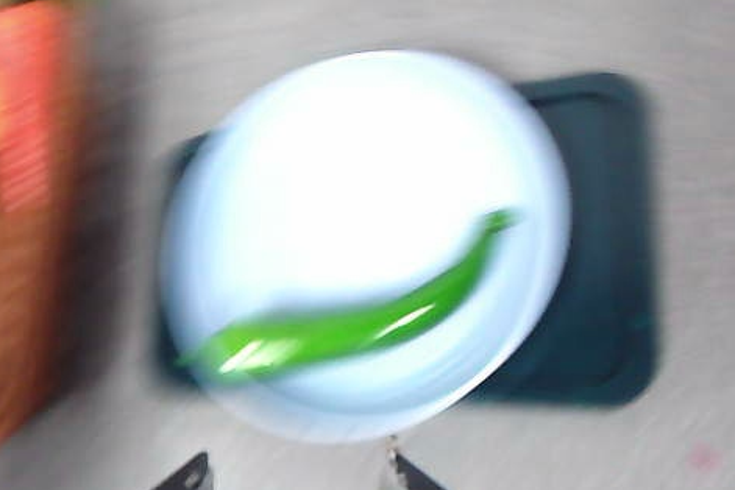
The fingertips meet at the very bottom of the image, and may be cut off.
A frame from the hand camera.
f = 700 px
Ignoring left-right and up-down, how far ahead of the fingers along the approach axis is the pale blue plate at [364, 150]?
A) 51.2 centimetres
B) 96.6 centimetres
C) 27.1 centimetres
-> C)
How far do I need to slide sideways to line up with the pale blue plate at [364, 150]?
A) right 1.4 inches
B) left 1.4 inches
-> A)
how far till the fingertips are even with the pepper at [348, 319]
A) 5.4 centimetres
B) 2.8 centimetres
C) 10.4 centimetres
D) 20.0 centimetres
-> D)
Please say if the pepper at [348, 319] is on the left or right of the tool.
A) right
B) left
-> A)
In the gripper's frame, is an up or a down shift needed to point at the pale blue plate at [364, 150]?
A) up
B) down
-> A)
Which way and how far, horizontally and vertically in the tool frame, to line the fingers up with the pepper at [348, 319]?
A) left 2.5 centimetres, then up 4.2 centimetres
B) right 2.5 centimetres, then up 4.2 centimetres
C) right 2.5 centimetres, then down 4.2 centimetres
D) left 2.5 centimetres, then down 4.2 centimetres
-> C)
